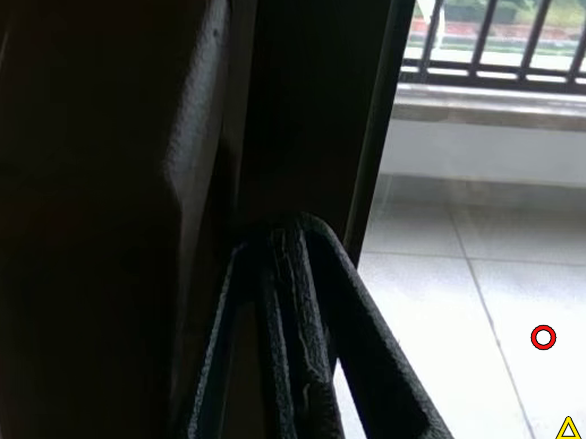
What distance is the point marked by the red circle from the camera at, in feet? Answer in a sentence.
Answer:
The distance from the camera to the point marked by the red circle is 5.5 feet.
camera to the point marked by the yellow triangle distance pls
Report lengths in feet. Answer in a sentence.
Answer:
The estimated depth of the point marked by the yellow triangle from the camera is 4.9 feet.
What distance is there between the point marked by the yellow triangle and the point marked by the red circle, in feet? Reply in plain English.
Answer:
Straight-line distance, the point marked by the yellow triangle to the point marked by the red circle: 0.8 feet.
